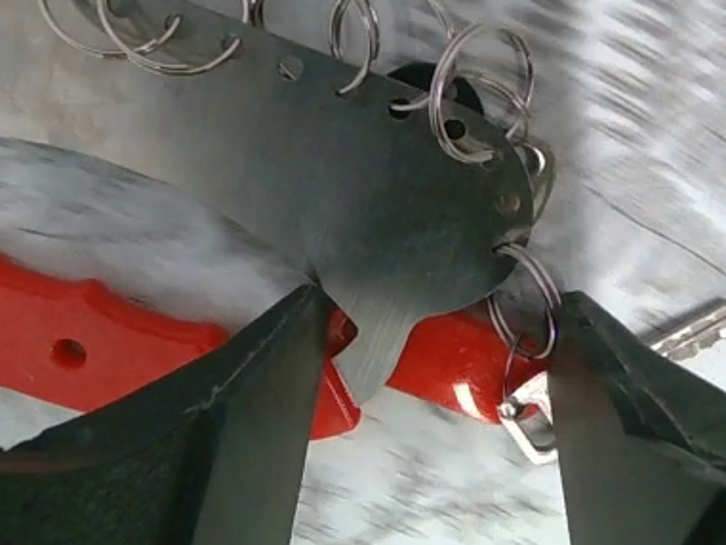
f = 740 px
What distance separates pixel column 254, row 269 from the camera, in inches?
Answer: Roughly 6.0 in from the viewpoint.
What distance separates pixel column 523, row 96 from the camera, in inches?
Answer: Roughly 5.2 in from the viewpoint.
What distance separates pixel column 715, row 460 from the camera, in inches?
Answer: Roughly 2.6 in from the viewpoint.
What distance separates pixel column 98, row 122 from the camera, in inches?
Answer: Roughly 5.4 in from the viewpoint.
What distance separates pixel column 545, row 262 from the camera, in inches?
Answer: Roughly 5.8 in from the viewpoint.
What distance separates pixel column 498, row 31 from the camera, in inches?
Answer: Roughly 5.0 in from the viewpoint.
